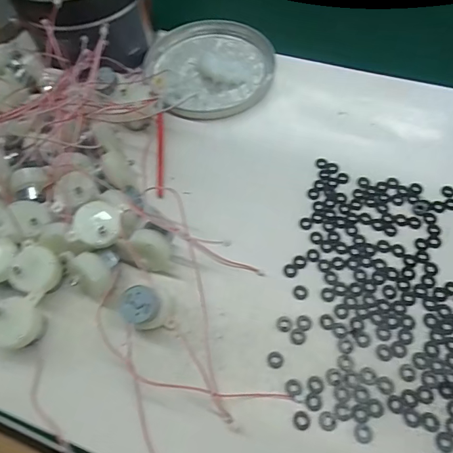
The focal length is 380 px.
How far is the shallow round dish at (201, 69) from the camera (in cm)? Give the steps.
Edge pixels: (142, 69), (275, 69)
Physical span ≈ 13.6 cm
Span in pixels = 275 - 142 = 133 px
Depth = focal length * physical span / span in pixels = 380 * 13.6 / 133 = 38.9 cm
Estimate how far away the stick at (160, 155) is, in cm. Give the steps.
Edge pixels: (160, 112), (160, 198)
Physical span ≈ 7.5 cm
Span in pixels = 198 - 112 = 86 px
Depth = focal length * physical span / span in pixels = 380 * 7.5 / 86 = 33.1 cm
